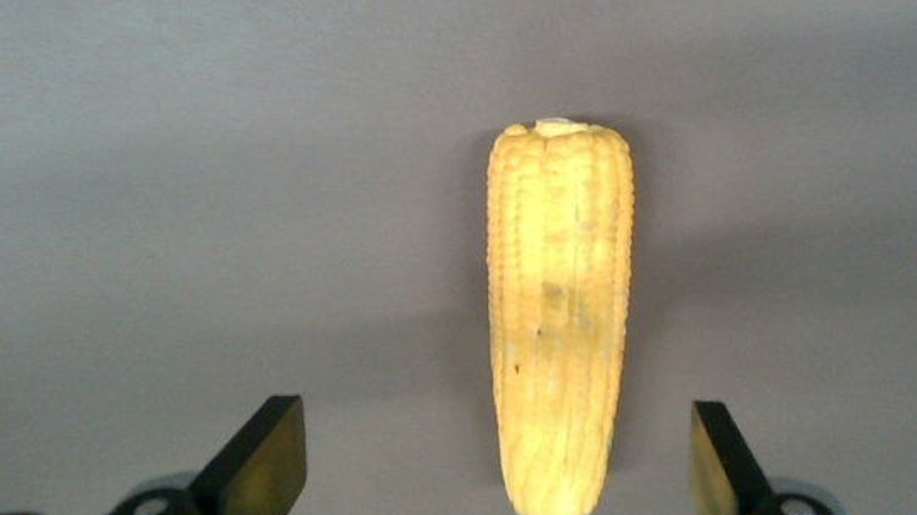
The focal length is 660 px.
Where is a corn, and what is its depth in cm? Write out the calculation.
Position in the image: (560, 200)
Edge pixels: (490, 322), (624, 324)
Size in pixels = √((624 − 490)² + (324 − 322)²) = 134 px
True size ≈ 4.7 cm
Depth = focal length × true size ÷ size in pixels = 660 × 4.7 ÷ 134 = 23.1 cm
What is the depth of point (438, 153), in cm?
25.9
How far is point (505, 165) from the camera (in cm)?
22.0
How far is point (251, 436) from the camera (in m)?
0.129
